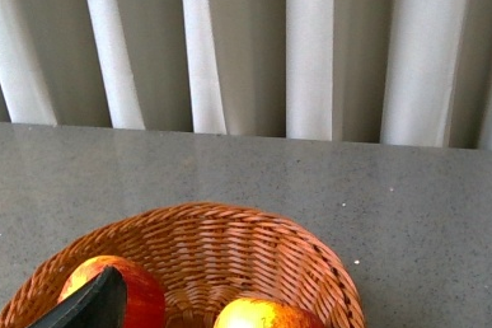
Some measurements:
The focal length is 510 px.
Find which of the wicker basket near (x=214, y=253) and the top apple near (x=144, y=318) is closer to the robot's fingertips. -> The top apple — that one's closer.
